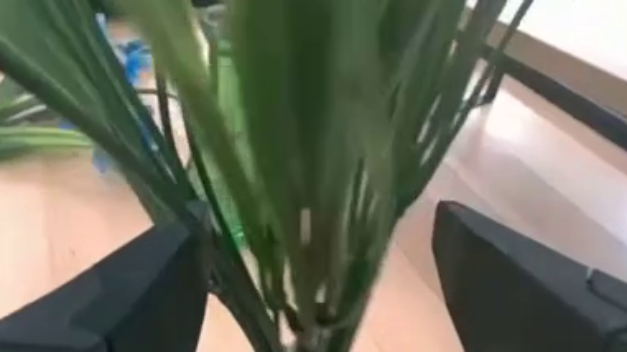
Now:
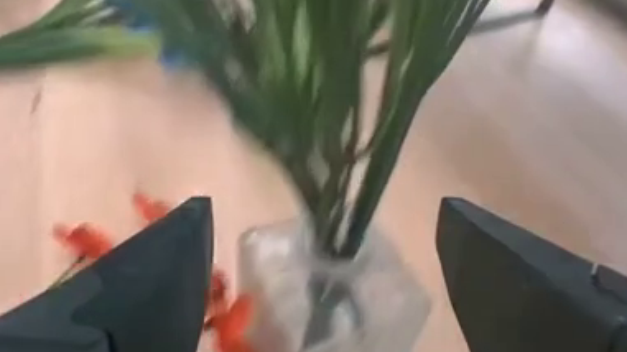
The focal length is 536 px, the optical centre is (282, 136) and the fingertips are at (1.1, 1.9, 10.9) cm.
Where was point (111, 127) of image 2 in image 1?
[34, 239]
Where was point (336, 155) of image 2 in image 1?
[303, 313]
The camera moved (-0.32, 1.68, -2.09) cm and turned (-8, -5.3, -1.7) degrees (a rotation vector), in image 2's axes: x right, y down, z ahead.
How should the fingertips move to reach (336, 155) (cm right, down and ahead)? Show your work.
Match in image 1: (303, 313)
Lens distortion: small
Corrected for the turn = (303, 313) rotated by (8, 5.3, 1.7) degrees = (347, 235)
Shift in y = 235 − 155 = 80 px
Pixels from centre = 235 − 136 = 99 px
Depth = (focal length × move down − pixels from centre × move ahead) ÷ shift = (536 × 1.68 − 99 × (-2.09)) ÷ 80 = (900.48 − (-206.91)) ÷ 80 = 1107.39 ÷ 80 = 13.8 cm
Right of the camera = (x − centre x) × depth ÷ focal length = (336 − 282) × 13.8 ÷ 536 = 1.4 cm
Down from the camera = (y − centre y) × depth ÷ focal length = (155 − 136) × 13.8 ÷ 536 = 0.5 cm
Offset = (right, down, depth) − fingertips = (1.4, 0.5, 13.8) − (1.1, 1.9, 10.9) = (0.3, -1.4, 2.9) cm
Is that point where the fingertips would close? no
